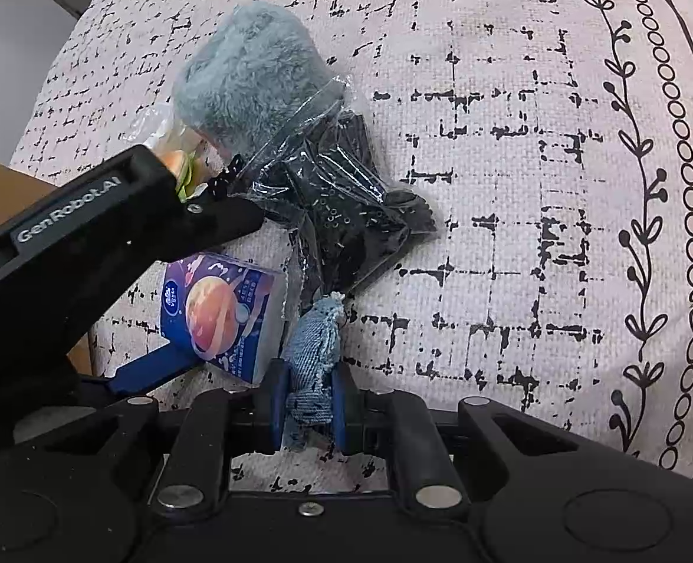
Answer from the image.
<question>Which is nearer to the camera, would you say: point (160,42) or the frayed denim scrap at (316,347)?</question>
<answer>The frayed denim scrap at (316,347), I think.</answer>
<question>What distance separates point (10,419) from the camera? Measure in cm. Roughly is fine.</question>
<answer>I'd estimate 11 centimeters.</answer>
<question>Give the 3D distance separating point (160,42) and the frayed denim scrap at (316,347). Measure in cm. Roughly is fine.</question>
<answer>It's about 34 centimeters.</answer>
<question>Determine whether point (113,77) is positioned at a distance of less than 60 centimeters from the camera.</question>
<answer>Yes</answer>
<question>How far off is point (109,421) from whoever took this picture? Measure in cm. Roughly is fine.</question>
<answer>About 8 centimeters.</answer>
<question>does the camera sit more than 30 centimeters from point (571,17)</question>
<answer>No</answer>
